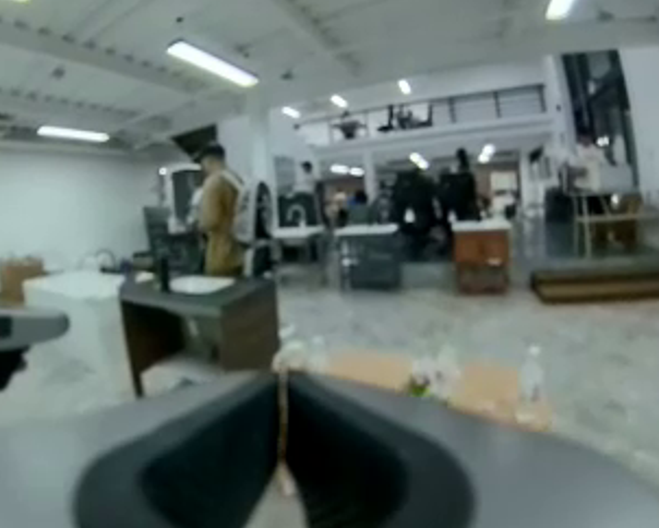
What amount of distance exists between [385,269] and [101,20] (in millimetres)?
4080

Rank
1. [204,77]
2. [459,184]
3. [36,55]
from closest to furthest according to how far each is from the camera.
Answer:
[36,55] < [204,77] < [459,184]

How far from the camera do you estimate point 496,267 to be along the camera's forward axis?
3.595 meters

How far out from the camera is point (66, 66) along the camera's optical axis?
2496mm

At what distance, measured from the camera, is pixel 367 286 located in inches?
172.19

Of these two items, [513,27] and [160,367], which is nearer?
[160,367]

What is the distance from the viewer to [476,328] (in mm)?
2766

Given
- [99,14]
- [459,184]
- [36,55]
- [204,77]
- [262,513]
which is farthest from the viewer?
[459,184]

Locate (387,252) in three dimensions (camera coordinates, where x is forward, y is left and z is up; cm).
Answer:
(414.6, -72.8, 14.4)

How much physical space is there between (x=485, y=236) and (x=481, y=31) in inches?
89.71

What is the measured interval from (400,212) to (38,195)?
6.058m

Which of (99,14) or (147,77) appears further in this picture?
(147,77)

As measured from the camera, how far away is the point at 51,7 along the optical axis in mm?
1531

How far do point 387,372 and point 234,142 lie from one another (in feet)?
15.448

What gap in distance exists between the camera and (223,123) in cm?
492.7

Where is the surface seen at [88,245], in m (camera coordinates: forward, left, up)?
(5.226, 4.537, 0.229)

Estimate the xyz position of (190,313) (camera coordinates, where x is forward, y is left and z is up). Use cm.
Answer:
(141.2, 62.1, -23.6)

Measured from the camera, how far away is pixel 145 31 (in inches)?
89.30

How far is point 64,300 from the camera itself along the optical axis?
2151mm

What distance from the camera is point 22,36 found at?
1662 millimetres

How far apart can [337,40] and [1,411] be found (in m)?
4.392

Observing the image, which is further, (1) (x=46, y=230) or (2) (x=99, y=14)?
(1) (x=46, y=230)

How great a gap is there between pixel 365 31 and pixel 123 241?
5796 millimetres
